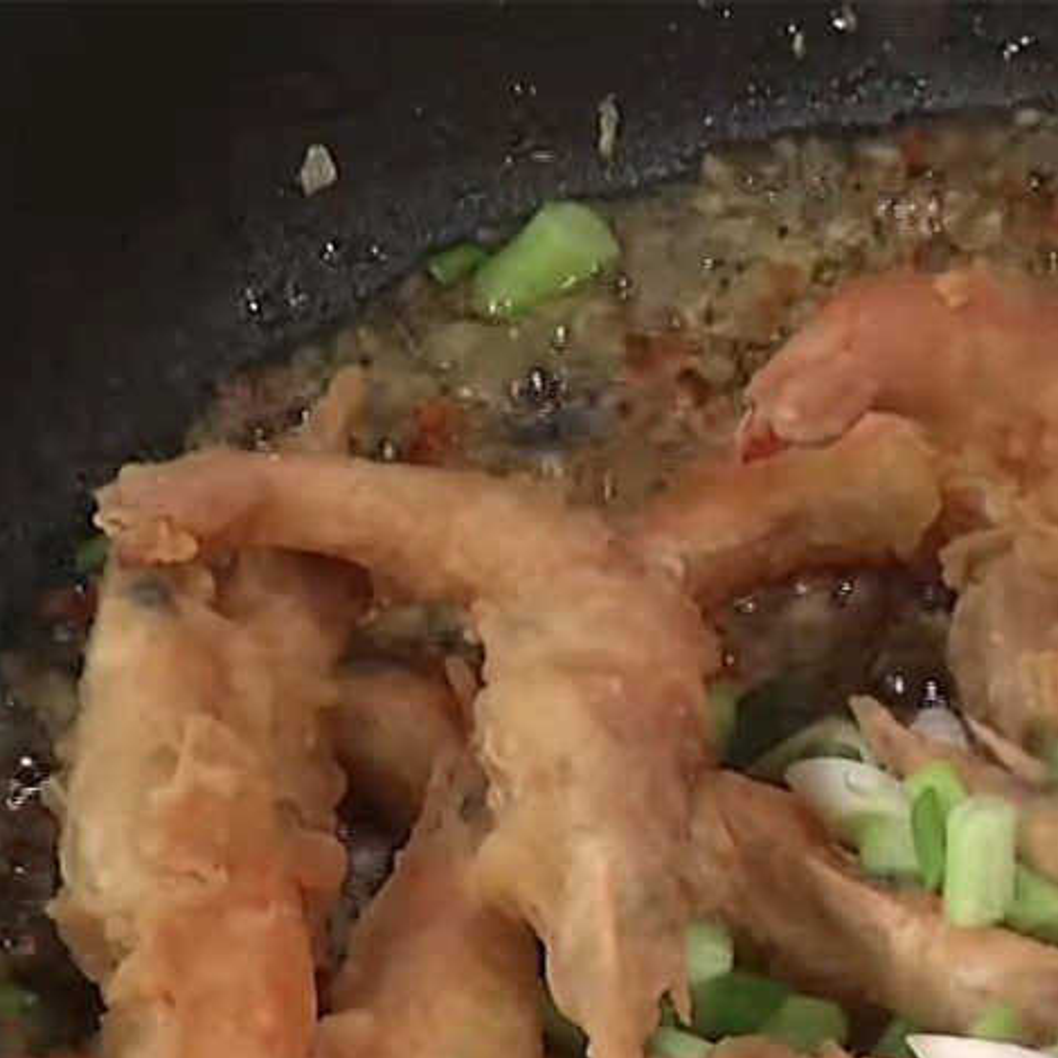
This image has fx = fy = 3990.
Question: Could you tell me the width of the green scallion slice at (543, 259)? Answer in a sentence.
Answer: The true width of the green scallion slice at (543, 259) is 1.0 cm.

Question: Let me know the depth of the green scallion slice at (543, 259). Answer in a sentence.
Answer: The camera depth at the green scallion slice at (543, 259) is 51.8 cm.

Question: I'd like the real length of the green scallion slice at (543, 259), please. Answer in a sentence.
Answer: From one end to the other, the green scallion slice at (543, 259) is roughly 2.0 cm.

